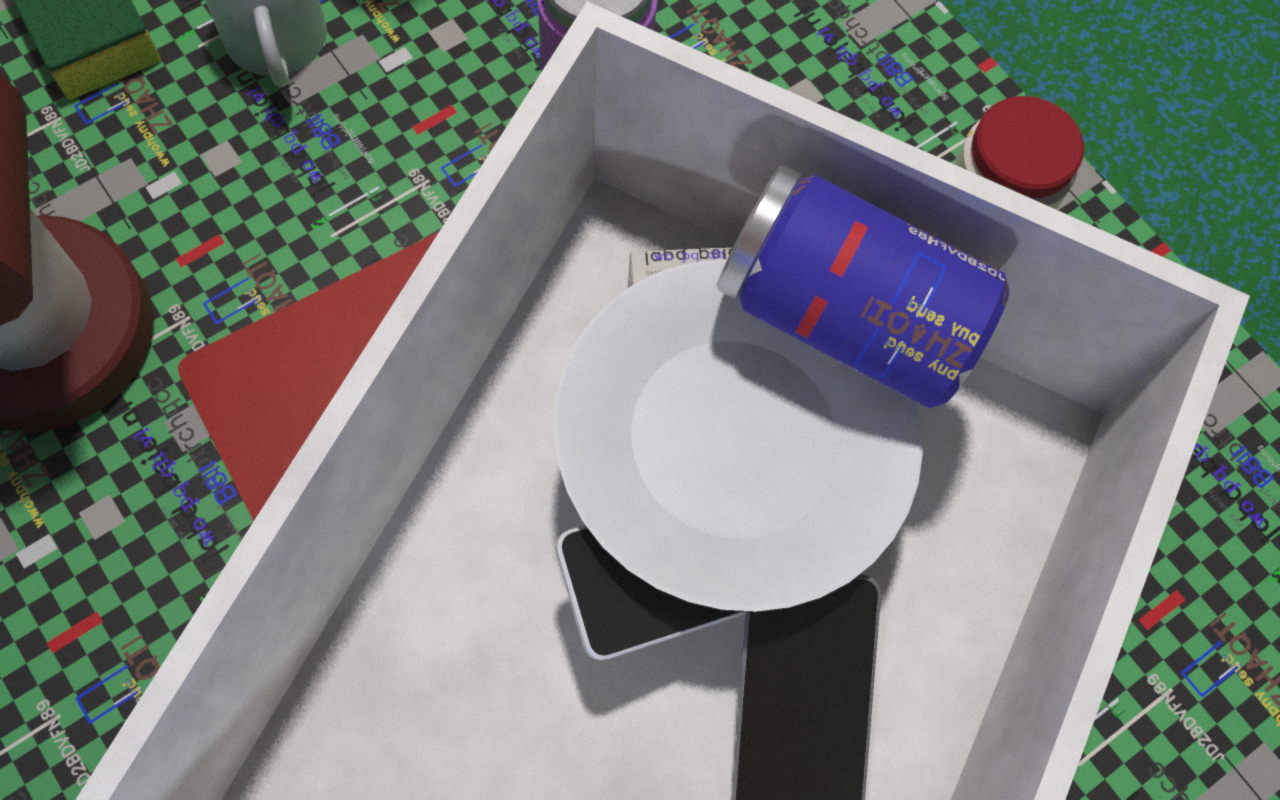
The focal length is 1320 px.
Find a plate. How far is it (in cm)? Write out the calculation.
Pixel: (729, 448)
Edges: (578, 339), (873, 562)
Size in the image = sqrt((873 - 578)^2 + (562 - 339)^2) = 370 px
Real size: about 20.9 cm
Depth = focal length * real size / size in the image = 1320 * 20.9 / 370 = 74.6 cm
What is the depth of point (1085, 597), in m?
0.686
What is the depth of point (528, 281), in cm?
86.5
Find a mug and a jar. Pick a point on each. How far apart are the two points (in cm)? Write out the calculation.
Mug: pixel (270, 30), depth: about 85.4 cm
Jar: pixel (864, 287), depth: about 69.8 cm
Gap in the image plane: about 40.2 cm
Depth gap = 85.4 - 69.8 = 15.6 cm
Straight-line distance = sqrt(gap in the image plane^2 + depth gap^2) = sqrt(40.2^2 + 15.6^2) = 43.1 cm
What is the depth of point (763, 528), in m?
0.748
